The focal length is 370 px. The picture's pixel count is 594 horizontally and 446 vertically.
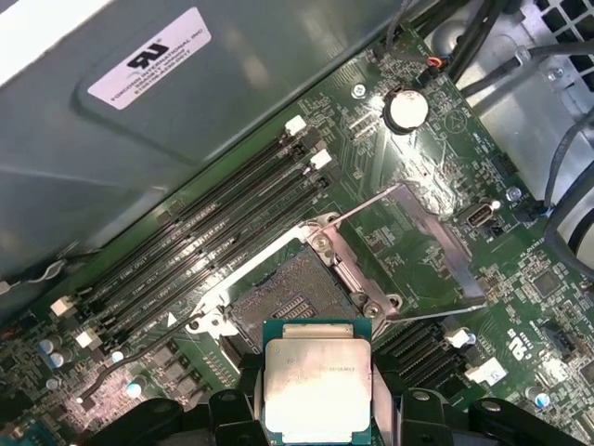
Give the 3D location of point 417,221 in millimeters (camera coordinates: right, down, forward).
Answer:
(66, -3, 201)

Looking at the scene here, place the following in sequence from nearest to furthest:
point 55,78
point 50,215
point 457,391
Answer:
point 55,78
point 50,215
point 457,391

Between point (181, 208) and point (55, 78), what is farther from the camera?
point (181, 208)

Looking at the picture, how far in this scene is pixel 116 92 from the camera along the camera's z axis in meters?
0.087

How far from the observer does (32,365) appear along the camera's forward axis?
0.663 feet

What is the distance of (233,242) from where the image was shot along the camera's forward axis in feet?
0.653

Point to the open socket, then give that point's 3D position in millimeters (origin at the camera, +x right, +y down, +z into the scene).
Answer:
(290, 301), at (-4, 40, 199)

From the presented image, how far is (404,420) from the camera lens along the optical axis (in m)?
0.093

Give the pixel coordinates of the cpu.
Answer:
(317, 383)

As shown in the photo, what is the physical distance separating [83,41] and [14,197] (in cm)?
5.6

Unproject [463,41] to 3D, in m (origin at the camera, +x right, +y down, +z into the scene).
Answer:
(0.094, -0.104, 0.204)

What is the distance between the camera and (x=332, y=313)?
0.199 metres

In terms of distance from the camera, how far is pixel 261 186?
0.642 feet

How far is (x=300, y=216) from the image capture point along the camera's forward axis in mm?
199

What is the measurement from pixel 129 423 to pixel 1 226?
0.229 ft

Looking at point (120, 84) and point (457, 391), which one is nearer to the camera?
point (120, 84)

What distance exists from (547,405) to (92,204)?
0.257 meters

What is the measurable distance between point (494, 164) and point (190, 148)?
160mm

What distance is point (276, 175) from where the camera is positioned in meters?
0.194
